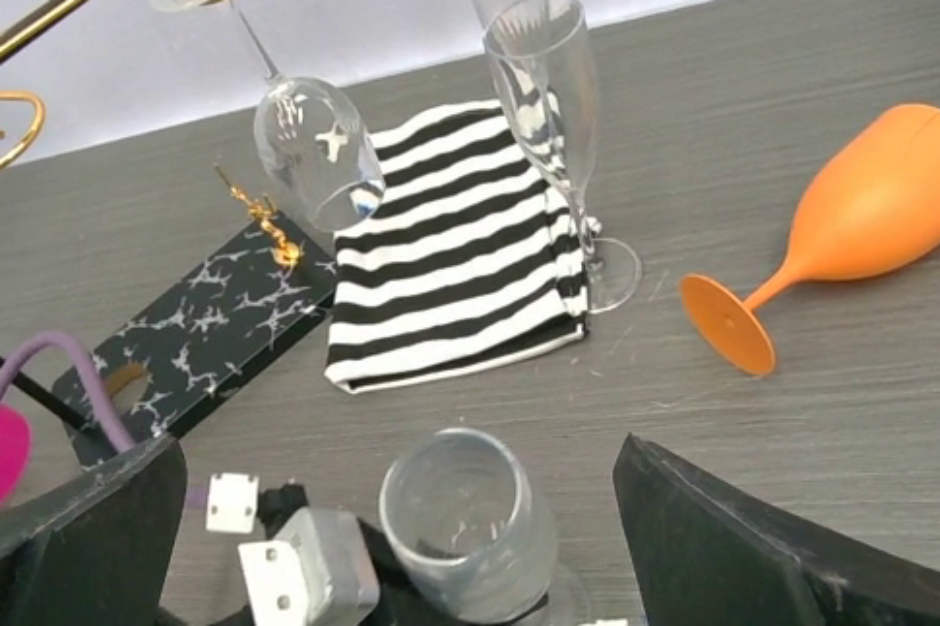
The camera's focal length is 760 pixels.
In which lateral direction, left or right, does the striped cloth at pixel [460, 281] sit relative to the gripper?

Right

